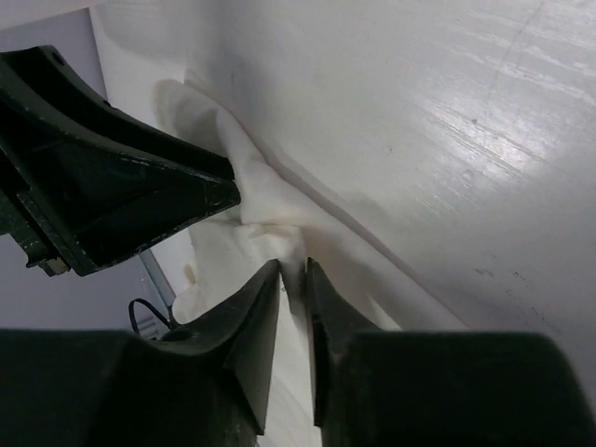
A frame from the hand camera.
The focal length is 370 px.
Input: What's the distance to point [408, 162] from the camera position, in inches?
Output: Approximately 4.8 in.
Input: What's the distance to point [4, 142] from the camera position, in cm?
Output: Approximately 14.6 cm.
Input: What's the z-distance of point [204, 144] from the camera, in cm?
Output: Approximately 22.8 cm.
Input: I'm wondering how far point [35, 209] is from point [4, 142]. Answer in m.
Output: Approximately 0.030 m.
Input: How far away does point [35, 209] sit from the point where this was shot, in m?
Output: Approximately 0.160 m.
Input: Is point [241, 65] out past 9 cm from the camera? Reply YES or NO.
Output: YES.
